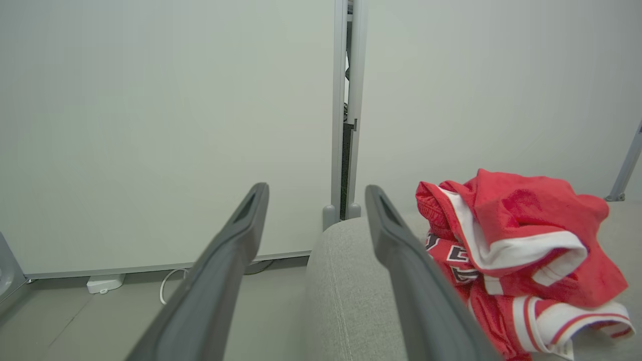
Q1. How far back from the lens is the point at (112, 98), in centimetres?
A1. About 56.4 cm

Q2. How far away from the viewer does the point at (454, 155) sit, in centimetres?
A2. About 75.4 cm

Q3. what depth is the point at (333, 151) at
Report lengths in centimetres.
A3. About 70.1 cm

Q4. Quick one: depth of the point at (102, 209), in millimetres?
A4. About 659 mm

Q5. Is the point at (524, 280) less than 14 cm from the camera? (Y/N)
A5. N

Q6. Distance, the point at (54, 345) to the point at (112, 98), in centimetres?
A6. About 64.6 cm

